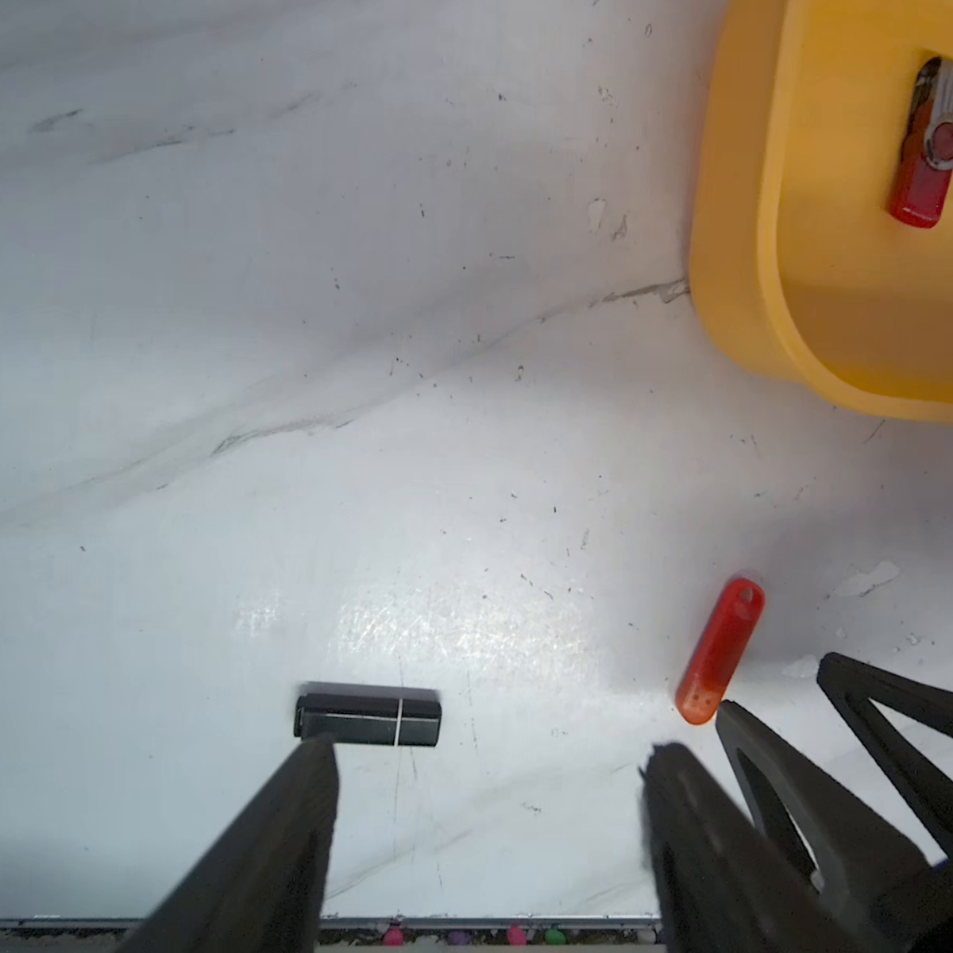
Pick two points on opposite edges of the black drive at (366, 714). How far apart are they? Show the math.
Real size ≈ 5.6 cm
Edge pixels: (295, 711), (440, 719)
Apparent size = sqrt((440 - 295)^2 + (719 - 711)^2) = 145 px
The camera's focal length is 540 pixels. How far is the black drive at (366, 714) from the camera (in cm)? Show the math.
Depth = focal length * real size / apparent size = 540 * 5.6 / 145 = 20.9 cm
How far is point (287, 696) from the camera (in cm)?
21.2
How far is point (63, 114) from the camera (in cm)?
17.1
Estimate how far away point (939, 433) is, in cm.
23.6
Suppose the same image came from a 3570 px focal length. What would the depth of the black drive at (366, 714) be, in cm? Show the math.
Depth = focal length * real size / apparent size = 3570 * 5.6 / 145 = 137.9 cm
